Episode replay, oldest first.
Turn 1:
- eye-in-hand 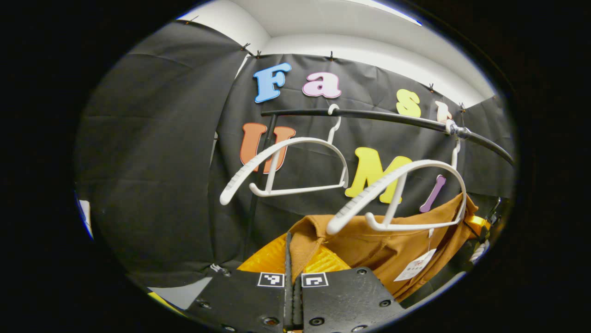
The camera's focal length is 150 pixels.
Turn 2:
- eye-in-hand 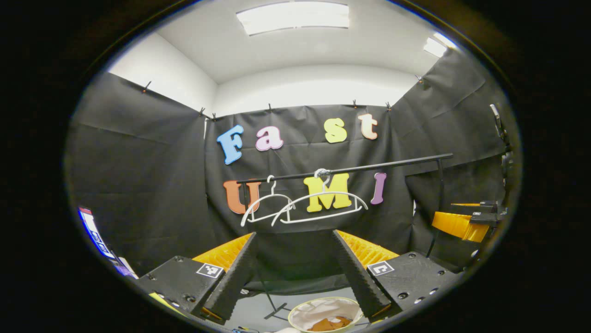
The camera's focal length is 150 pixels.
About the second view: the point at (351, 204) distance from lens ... 967 mm.
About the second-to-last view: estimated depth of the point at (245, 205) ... 839 mm.
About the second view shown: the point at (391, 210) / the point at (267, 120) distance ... 1235 mm.
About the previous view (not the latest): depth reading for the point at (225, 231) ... 856 mm.
